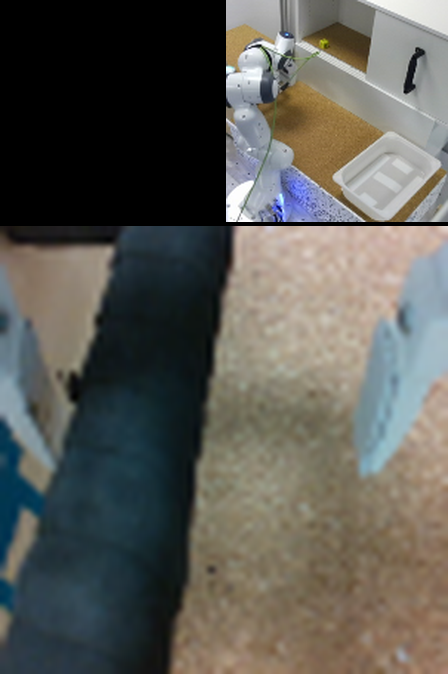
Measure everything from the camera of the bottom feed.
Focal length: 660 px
Question: Does the point at (299, 430) appear closer to the camera than the dark bar at pixel (129, 469) in this picture?
Answer: no

Question: Does the point at (40, 614) lie beyond 20 cm of the camera?
Answer: no

Question: Depth order question: does the point at (350, 304) come after the point at (394, 525) going away from the camera?
Answer: yes

Question: From this vantage point, how far off is the point at (325, 311)?
Answer: 31.8 cm

Question: Which one's nearer, the point at (325, 336) or the point at (167, 323)?
Answer: the point at (167, 323)

Question: What distance separates the dark bar at pixel (129, 469) from the point at (40, 614)?
Answer: 3.0 cm

Question: What distance is there between the point at (350, 304) and the point at (394, 525)?
Answer: 11.3 cm

